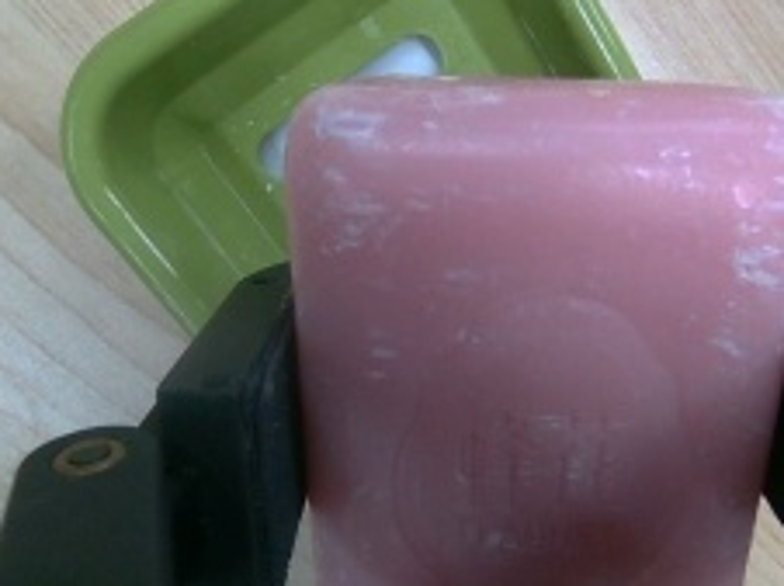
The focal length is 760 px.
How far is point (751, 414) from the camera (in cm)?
7.9
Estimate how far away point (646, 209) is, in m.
0.070
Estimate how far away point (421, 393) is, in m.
0.077
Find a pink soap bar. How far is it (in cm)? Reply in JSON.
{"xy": [549, 244], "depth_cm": 7.1}
